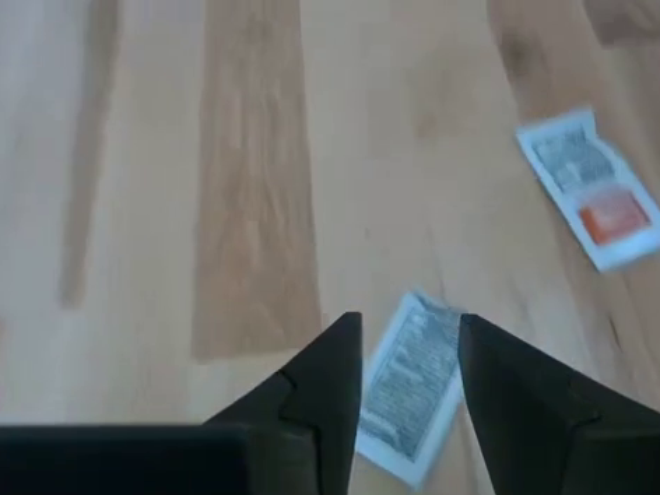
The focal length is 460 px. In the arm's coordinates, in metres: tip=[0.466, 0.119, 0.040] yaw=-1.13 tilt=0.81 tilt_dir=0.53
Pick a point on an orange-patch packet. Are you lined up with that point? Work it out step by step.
Orange-patch packet: pixel (599, 189)
Spot straight below the gripper: (415, 368)
Error right in the image ≈ 0.072 m
Error up in the image ≈ 0.064 m
Image right, in the arm's axes = (cos(yaw), sin(yaw)) = (cos(-1.13), sin(-1.13)) = (0.427, -0.904)
Image up, in the arm's axes = (-sin(yaw), cos(yaw)) = (0.904, 0.427)
Move = error right × image right + error up × image up = 0.072 × (0.427, -0.904) + 0.064 × (0.904, 0.427) = (0.089, -0.038) m
Goal = tip + move = (0.466, 0.119) + (0.089, -0.038) = (0.555, 0.081) m
Distance to move = √(0.089² + (-0.038)²) = 0.097 m
Lined up (within 0.02 m)? 0.097 ≥ 0.02, so no
